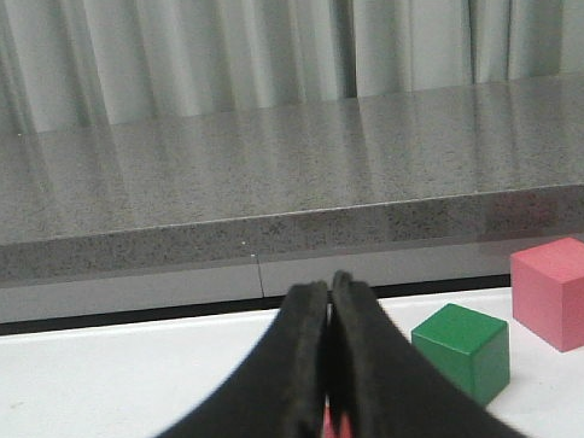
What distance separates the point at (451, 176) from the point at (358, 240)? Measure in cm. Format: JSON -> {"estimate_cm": 11.6}
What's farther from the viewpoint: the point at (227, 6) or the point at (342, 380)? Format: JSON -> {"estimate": "point at (227, 6)"}
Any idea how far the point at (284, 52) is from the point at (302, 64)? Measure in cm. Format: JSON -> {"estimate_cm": 4.2}
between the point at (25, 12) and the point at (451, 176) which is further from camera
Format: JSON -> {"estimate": "point at (25, 12)"}
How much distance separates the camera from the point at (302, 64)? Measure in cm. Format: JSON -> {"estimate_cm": 114.4}
